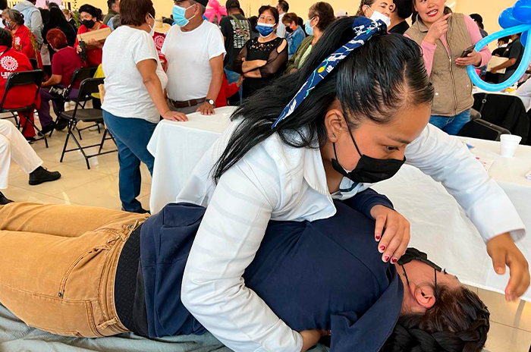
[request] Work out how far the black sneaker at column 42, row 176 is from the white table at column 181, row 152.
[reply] ~1.78 metres
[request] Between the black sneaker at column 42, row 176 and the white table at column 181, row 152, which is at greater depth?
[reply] The black sneaker is farther.
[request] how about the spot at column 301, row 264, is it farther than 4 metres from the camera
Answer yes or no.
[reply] No
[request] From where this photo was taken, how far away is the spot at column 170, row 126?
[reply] Roughly 3.35 metres from the viewpoint.
